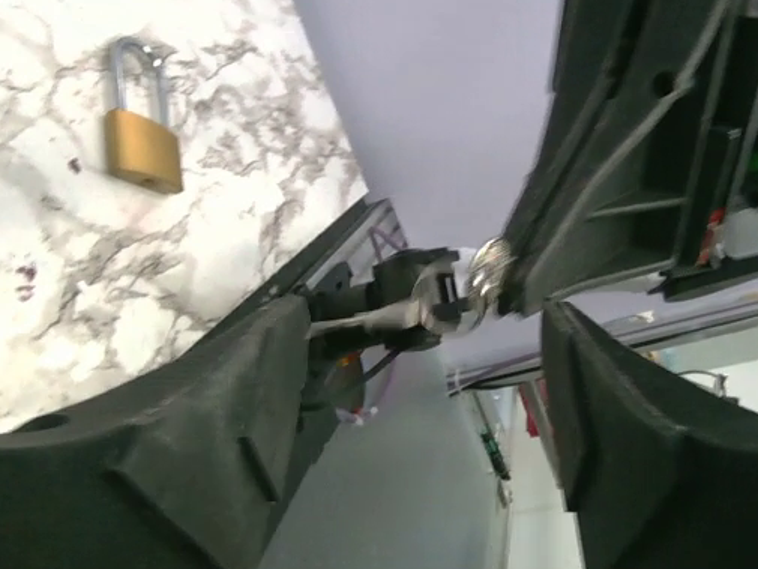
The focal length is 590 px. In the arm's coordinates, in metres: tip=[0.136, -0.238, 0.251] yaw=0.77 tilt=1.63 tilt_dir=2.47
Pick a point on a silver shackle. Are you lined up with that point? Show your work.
Silver shackle: pixel (125, 44)
Where the gripper would land if lowered straight down: left of the picture
Gap right in the picture ≈ -0.029 m (measured parallel to the ground, though from here the point appears right of the landing spot)
Gap up in the picture ≈ 0.315 m
Picture right, in the arm's axes = (cos(yaw), sin(yaw)) = (cos(0.77), sin(0.77)) = (0.718, 0.696)
Picture up, in the arm's axes = (-sin(yaw), cos(yaw)) = (-0.696, 0.718)
Move = gap right · picture right + gap up · picture up = -0.029 · (0.718, 0.696) + 0.315 · (-0.696, 0.718) = (-0.240, 0.206) m
Target = tip + move = (0.136, -0.238) + (-0.240, 0.206) = (-0.104, -0.032) m
Length of the move = √((-0.240)² + 0.206²) = 0.316 m
Lined up (within 0.02 m)? 0.316 ≥ 0.02, so no
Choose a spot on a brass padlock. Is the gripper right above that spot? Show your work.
Brass padlock: pixel (141, 144)
Where the gripper would land if lowered straight down: left of the picture
Gap right in the picture ≈ 0.017 m
Gap up in the picture ≈ 0.239 m
Picture right, in the arm's axes = (cos(yaw), sin(yaw)) = (cos(0.77), sin(0.77)) = (0.718, 0.696)
Picture up, in the arm's axes = (-sin(yaw), cos(yaw)) = (-0.696, 0.718)
Move = gap right · picture right + gap up · picture up = 0.017 · (0.718, 0.696) + 0.239 · (-0.696, 0.718) = (-0.154, 0.183) m
Target = tip + move = (0.136, -0.238) + (-0.154, 0.183) = (-0.018, -0.055) m
Length of the move = √((-0.154)² + 0.183²) = 0.239 m
Lined up (within 0.02 m)? 0.239 ≥ 0.02, so no
